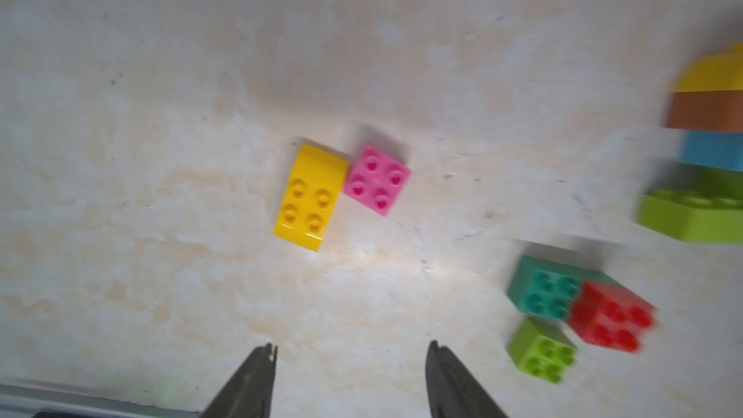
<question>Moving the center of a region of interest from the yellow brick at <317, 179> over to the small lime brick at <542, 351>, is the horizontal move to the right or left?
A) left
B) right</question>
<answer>B) right</answer>
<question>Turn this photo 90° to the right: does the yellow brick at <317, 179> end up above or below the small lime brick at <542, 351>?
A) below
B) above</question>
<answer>B) above</answer>
